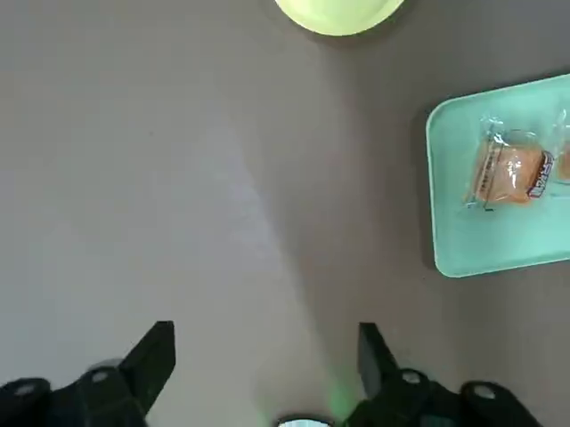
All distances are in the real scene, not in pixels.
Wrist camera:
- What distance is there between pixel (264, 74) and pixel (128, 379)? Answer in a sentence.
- The estimated distance from pixel (128, 379) to pixel (264, 74) is 411 mm.
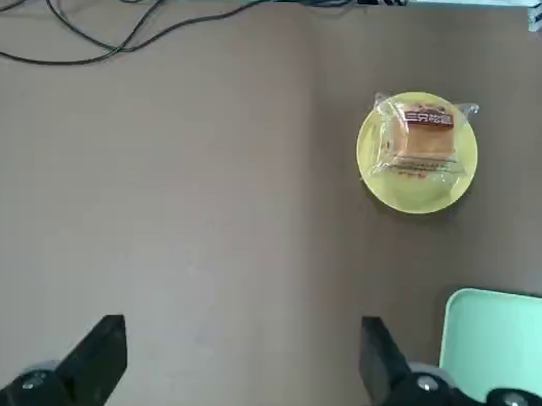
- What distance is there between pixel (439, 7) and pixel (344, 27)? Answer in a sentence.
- The estimated distance from pixel (344, 27) to pixel (439, 7) is 159 mm.
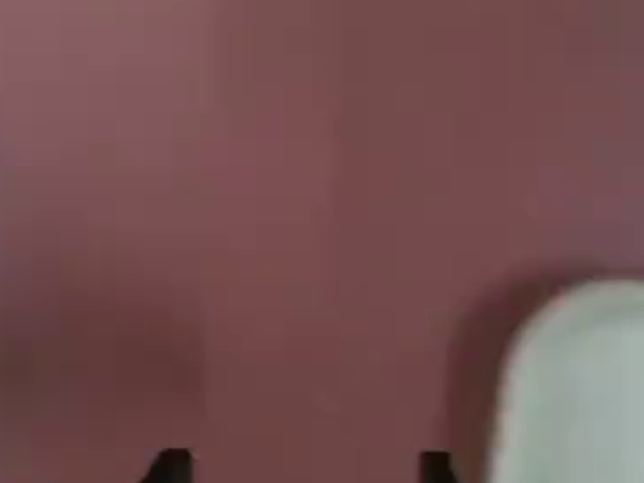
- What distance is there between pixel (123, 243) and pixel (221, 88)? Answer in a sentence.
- The estimated distance from pixel (221, 88) to pixel (123, 243) is 51 mm.
